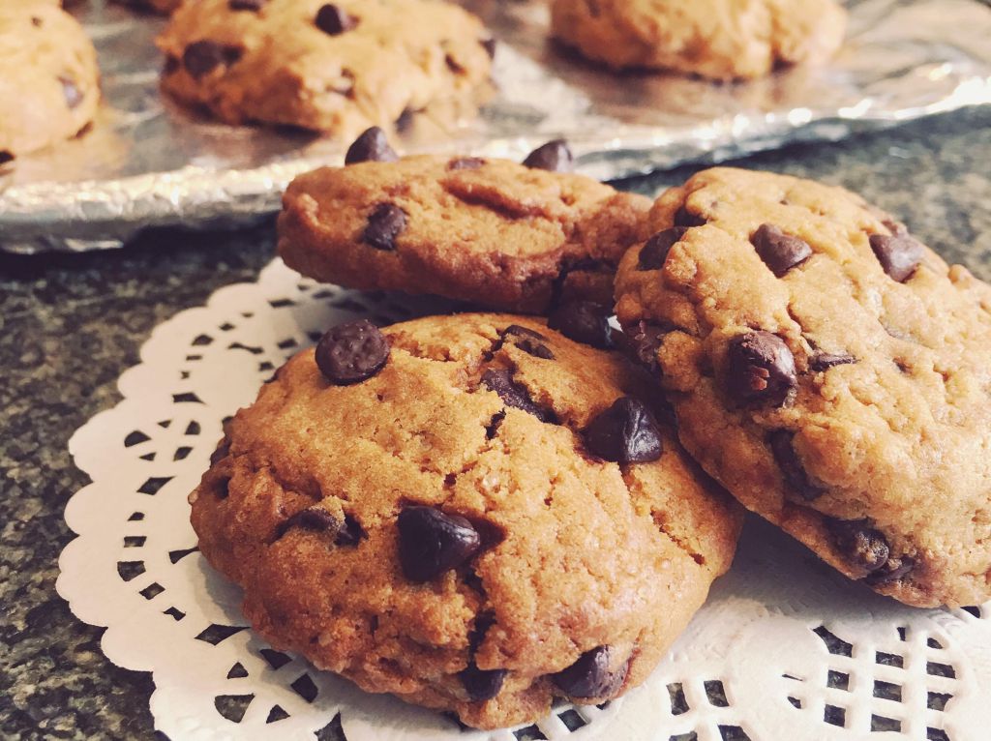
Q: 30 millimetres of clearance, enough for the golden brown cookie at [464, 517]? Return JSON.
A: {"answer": false}
